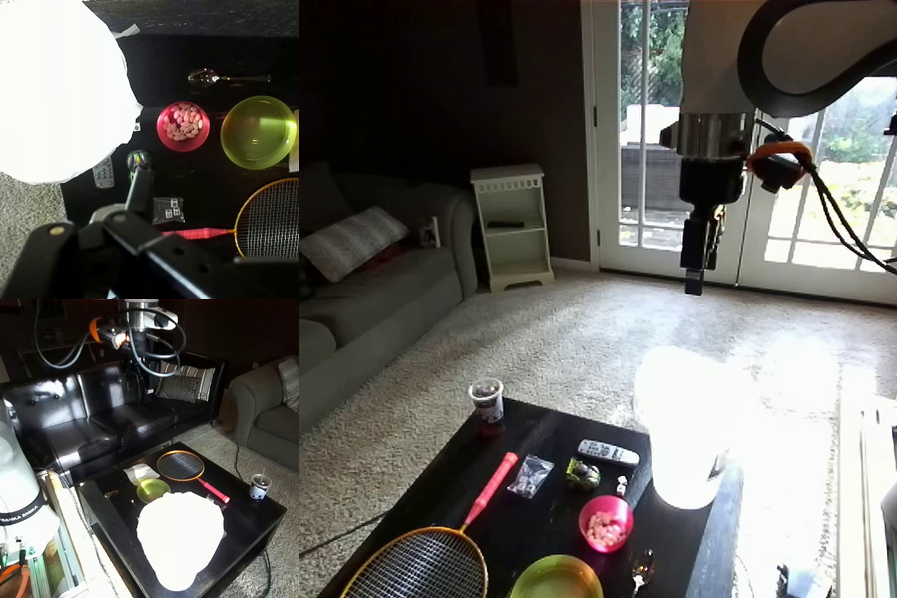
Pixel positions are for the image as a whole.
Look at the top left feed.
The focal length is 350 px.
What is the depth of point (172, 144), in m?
0.840
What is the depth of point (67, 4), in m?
0.454
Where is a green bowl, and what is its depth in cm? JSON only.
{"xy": [255, 133], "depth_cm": 85.7}
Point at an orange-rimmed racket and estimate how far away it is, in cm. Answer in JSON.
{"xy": [286, 220], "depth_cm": 94.8}
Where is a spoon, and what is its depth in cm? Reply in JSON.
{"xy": [229, 77], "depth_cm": 81.5}
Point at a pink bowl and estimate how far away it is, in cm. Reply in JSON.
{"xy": [181, 148], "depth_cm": 84.4}
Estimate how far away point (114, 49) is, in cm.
48.8
